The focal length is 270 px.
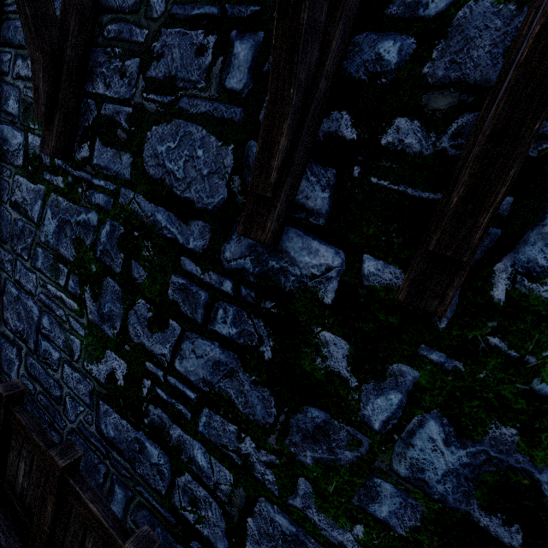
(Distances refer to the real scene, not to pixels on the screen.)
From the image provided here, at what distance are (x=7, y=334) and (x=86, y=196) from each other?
2142 millimetres

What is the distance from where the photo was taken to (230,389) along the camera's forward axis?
71.1 inches

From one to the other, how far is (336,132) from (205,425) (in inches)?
79.8

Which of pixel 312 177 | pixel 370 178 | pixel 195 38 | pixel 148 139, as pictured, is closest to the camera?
pixel 370 178

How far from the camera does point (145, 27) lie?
2.00 metres

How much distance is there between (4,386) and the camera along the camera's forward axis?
2.53 metres

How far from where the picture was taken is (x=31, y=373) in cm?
296

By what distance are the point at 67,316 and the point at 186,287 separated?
1539mm

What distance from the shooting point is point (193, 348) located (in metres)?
1.93

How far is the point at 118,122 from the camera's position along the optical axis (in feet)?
7.14

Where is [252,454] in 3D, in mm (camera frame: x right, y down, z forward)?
(-140, 1153, 1753)

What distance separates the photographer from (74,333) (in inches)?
101

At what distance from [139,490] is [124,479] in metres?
0.19

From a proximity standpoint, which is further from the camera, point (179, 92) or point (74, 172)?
point (74, 172)

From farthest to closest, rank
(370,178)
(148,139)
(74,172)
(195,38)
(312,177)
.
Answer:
(74,172), (148,139), (195,38), (312,177), (370,178)

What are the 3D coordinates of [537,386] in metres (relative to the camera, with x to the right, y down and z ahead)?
(1.08, 0.46, 1.12)

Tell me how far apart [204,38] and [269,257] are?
4.93ft

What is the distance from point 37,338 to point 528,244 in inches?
158

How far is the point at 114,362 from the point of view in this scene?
233cm

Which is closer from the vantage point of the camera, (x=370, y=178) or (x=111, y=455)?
(x=370, y=178)

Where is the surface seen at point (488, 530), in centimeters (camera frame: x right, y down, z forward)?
(95, 114, 122)

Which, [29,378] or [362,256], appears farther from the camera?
[29,378]

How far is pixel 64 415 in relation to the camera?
8.87 ft
